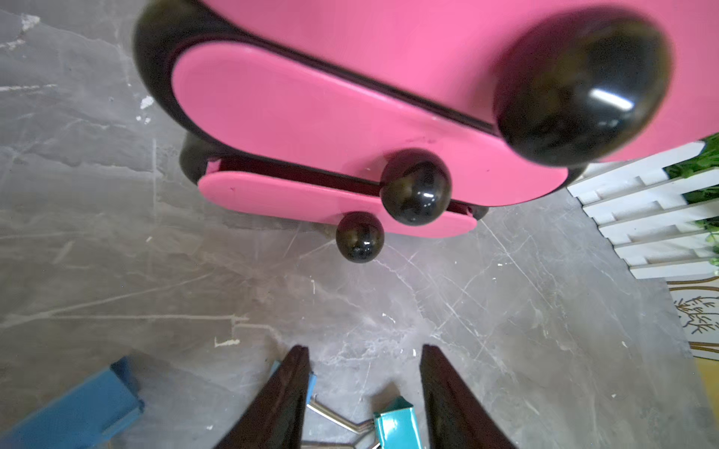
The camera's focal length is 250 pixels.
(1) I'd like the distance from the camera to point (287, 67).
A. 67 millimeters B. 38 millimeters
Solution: A
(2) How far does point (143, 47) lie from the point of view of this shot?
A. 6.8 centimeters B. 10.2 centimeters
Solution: A
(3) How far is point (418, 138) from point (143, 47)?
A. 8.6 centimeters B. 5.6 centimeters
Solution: A
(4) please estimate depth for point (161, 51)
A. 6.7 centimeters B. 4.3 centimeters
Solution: A
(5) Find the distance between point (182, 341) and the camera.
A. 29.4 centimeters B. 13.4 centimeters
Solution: B
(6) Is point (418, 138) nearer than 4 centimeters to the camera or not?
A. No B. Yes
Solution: A
